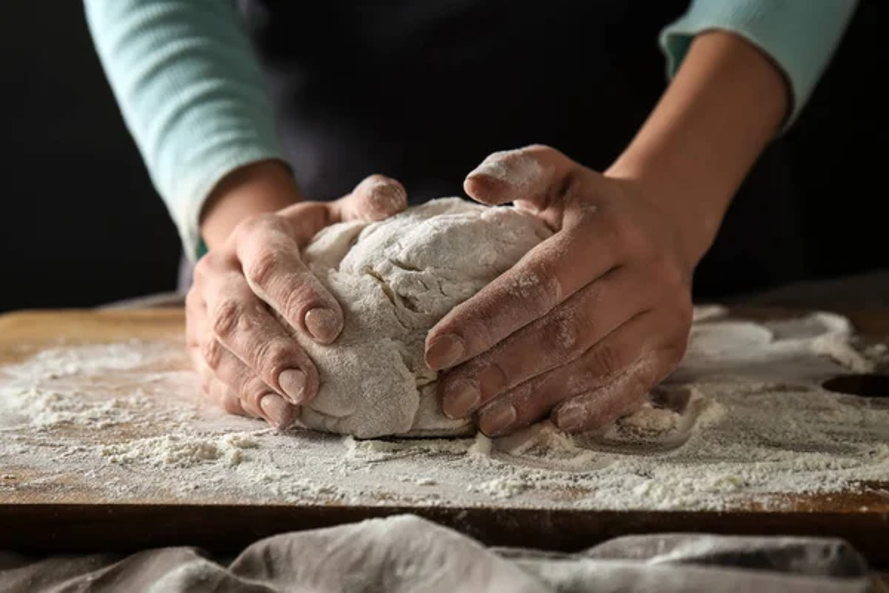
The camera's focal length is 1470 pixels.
1. Quick one: depth of point <498, 390>?
Roughly 85.9 centimeters
2. Please tell me the depth of the raw bread dough as seen from the camera.
Roughly 88.5 centimeters
3. Find the depth of point <544, 11>.
Roughly 121.8 centimeters
4. what is distance of point <516, 230> to the camera
Roughly 91.5 centimeters
5. Let me know the depth of point <282, 0>.
Roughly 126.0 centimeters
6. I want to know how far the raw bread dough located at <403, 310> is from point <282, 0>.
Roughly 47.2 centimeters
7. How much is the distance from point <516, 230> to point <498, 390>?
Roughly 11.2 centimeters
